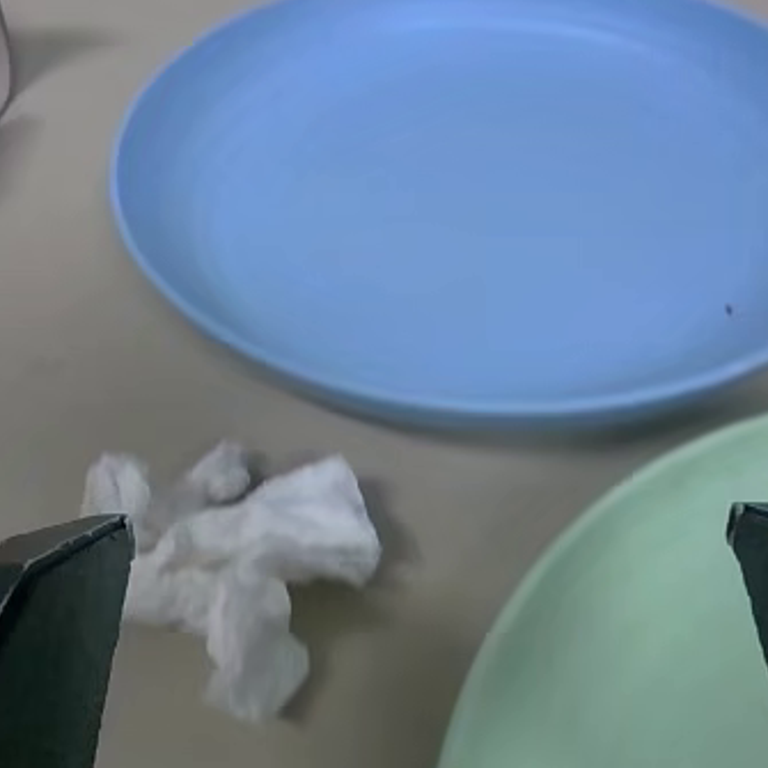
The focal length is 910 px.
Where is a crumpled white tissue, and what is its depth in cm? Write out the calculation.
Position in the image: (230, 567)
Endpoints: (150, 625), (302, 466)
Span in the image = sqrt((302 - 150)**2 + (625 - 466)**2) = 220 px
Physical span ~ 4.1 cm
Distance = focal length * physical span / span in the image = 910 * 4.1 / 220 = 17.0 cm
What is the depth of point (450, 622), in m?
0.168
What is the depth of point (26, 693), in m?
0.073
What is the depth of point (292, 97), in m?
0.267
